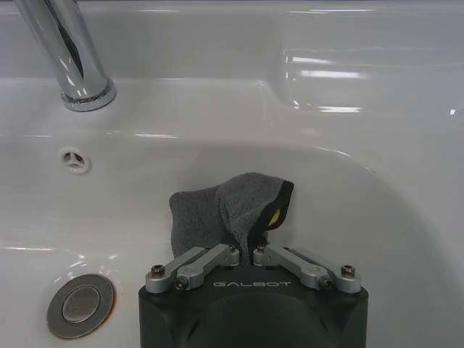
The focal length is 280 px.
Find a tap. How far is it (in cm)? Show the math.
Location: (66, 54)
Opposite edges: (47, 59), (91, 37)
Apparent span = √((91 − 47)² + (59 − 37)²) = 49 px
Real span ≈ 4.1 cm
Depth = focal length × real span / apparent span = 280 × 4.1 / 49 = 23.4 cm
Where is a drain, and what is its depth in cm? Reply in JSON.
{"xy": [80, 305], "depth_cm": 26.1}
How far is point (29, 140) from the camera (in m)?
0.24
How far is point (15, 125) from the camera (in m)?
0.25
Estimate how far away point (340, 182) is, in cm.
21.5
